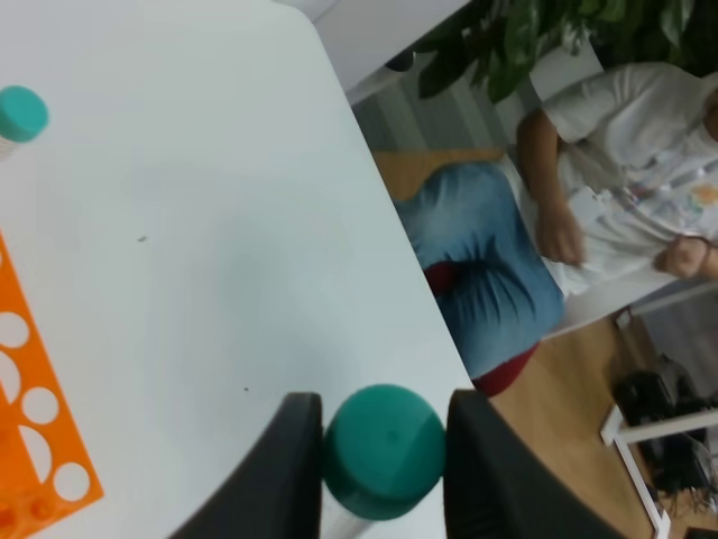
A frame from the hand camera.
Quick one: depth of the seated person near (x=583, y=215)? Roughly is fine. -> 1.2 m.
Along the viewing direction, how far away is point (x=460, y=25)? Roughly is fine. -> 1.3 m.
